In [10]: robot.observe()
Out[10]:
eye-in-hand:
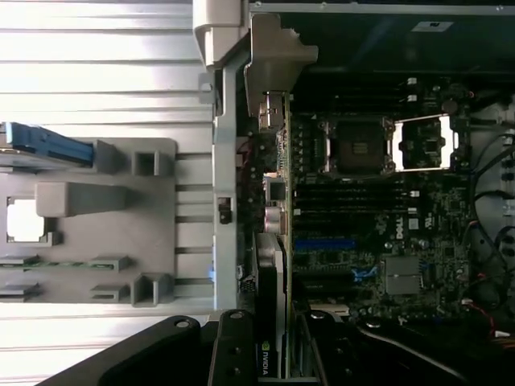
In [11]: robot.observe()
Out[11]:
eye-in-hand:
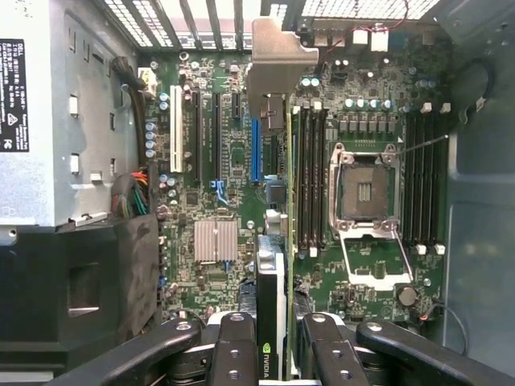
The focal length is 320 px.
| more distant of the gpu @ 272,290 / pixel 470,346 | pixel 470,346 |
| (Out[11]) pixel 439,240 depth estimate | 33.6 cm |
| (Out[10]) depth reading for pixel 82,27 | 39.7 cm |
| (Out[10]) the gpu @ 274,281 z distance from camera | 12.9 cm |
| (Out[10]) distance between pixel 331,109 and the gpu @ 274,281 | 30.7 cm |
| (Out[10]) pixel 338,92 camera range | 38.8 cm |
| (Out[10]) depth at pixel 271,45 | 12.1 cm |
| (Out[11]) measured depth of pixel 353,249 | 34.2 cm |
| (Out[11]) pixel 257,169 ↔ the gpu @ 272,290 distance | 21.8 cm |
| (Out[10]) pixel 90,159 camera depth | 35.6 cm |
